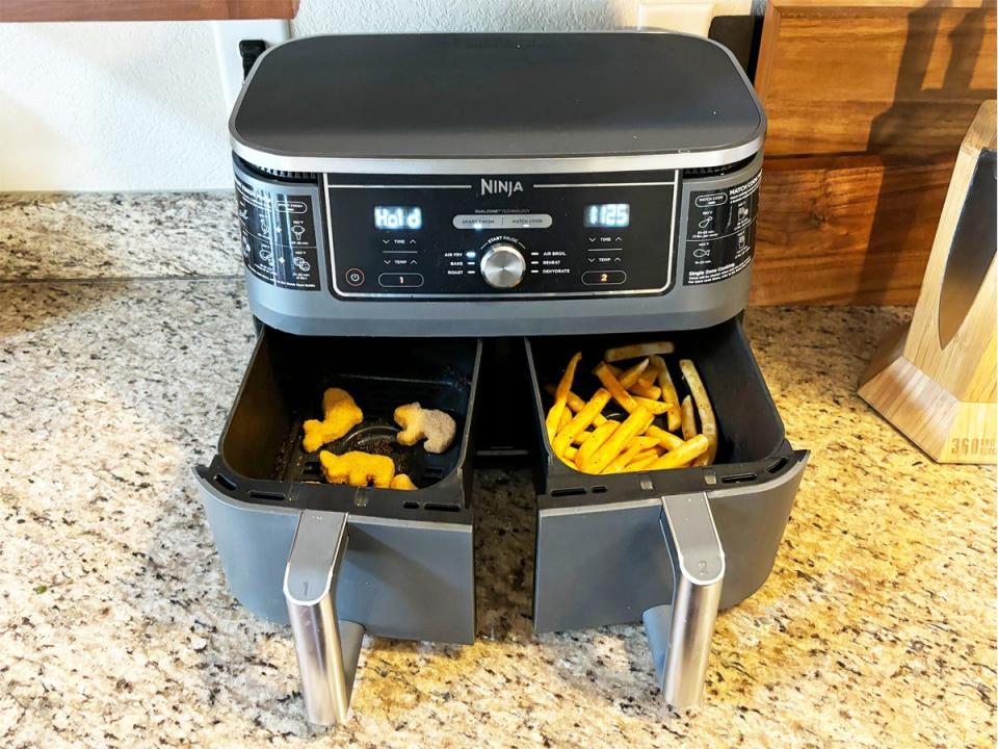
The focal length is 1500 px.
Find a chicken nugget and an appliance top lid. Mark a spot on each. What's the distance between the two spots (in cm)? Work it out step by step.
Chicken nugget: at (358, 469), depth ≈ 112.5 cm
Appliance top lid: at (495, 99), depth ≈ 108.6 cm
Offset in the image plane ≈ 29.0 cm
Depth offset = 112.5 − 108.6 = 3.9 cm
Total distance = √(offset in the image plane² + depth offset²) = √(29.0² + 3.9²) = 29.3 cm
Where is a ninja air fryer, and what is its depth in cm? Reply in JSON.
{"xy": [477, 324], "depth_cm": 108.9}
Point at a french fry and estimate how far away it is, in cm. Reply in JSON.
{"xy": [702, 410], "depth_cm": 116.9}
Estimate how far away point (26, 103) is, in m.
1.32
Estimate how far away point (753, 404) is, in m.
1.11
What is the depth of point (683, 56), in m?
1.15
